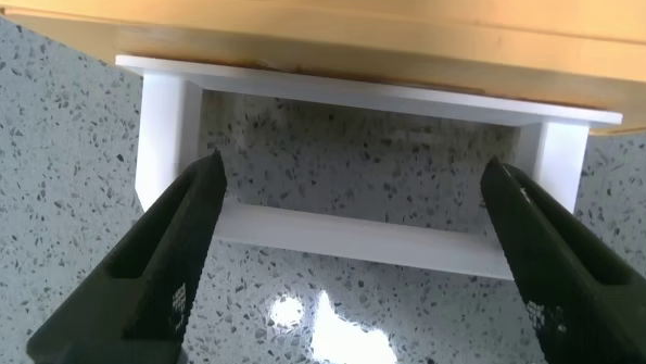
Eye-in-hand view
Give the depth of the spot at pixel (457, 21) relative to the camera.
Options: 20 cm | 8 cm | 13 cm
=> 8 cm
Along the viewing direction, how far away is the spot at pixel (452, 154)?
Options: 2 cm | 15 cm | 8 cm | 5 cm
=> 15 cm
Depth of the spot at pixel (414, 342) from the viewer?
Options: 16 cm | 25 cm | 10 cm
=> 16 cm
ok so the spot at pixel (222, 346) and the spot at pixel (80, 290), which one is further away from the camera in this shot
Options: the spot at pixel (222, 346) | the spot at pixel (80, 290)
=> the spot at pixel (222, 346)
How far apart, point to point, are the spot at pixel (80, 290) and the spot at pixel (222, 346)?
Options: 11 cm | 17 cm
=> 11 cm
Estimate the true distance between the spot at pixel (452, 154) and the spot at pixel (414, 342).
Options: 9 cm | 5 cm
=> 9 cm
